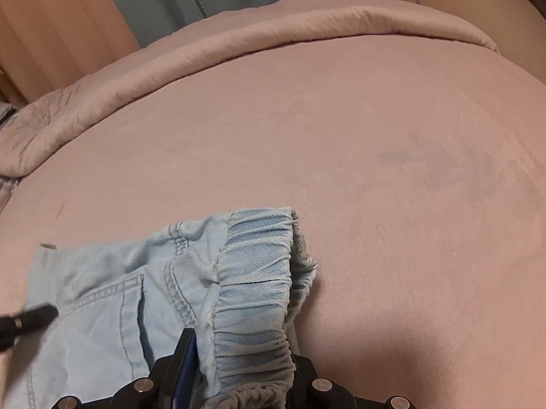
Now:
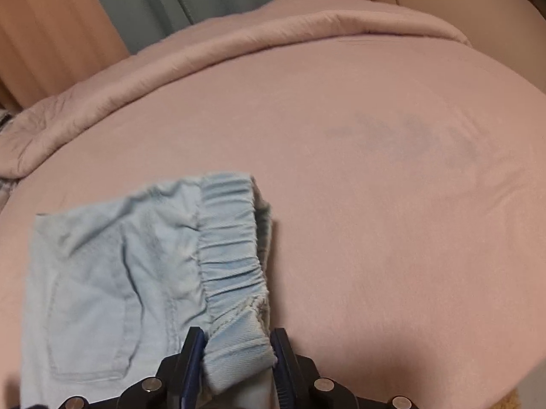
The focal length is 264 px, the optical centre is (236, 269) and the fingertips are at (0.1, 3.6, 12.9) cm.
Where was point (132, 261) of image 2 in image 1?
[150, 322]
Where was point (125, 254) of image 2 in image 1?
[140, 310]
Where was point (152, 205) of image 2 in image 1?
[173, 249]
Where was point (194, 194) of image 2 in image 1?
[220, 236]
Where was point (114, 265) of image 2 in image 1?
[127, 323]
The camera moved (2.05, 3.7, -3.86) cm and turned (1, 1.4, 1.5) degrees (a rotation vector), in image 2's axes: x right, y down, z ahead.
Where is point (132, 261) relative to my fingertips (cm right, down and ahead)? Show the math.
Match in image 1: (150, 322)
Lens distortion: small
Without the rotation = (150, 322) rotated by (-1, -1.4, -1.5) degrees = (144, 330)
Shift in y = 330 - 261 = 69 px
Pixels from centre = 330 - 269 = 61 px
Depth = (focal length * move down - pixels from centre * move ahead) / shift = (264 * 3.7 - 61 * (-3.86)) / 69 = (976.8 - (-235.46)) / 69 = 1212.26 / 69 = 17.6 cm
Right of the camera ≈ -7.3 cm
Down from the camera ≈ -0.5 cm
From the fingertips = (right, down, depth) - fingertips = (-7.3, -0.5, 17.6) - (0.1, 3.6, 12.9) = (-7.4, -4.1, 4.7) cm
Between the fingers? no
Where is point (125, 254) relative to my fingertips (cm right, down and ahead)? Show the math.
Match in image 1: (140, 310)
Lens distortion: small
Without the rotation = (140, 310) rotated by (-1, -1.4, -1.5) degrees = (134, 318)
Shift in y = 318 - 254 = 64 px
Pixels from centre = 318 - 269 = 49 px
Depth = (focal length * move down - pixels from centre * move ahead) / shift = (264 * 3.7 - 49 * (-3.86)) / 64 = (976.8 - (-189.14)) / 64 = 1165.94 / 64 = 18.2 cm
Right of the camera ≈ -8.3 cm
Down from the camera ≈ -1.1 cm
From the fingertips = (right, down, depth) - fingertips = (-8.3, -1.1, 18.2) - (0.1, 3.6, 12.9) = (-8.4, -4.7, 5.3) cm
Between the fingers? no
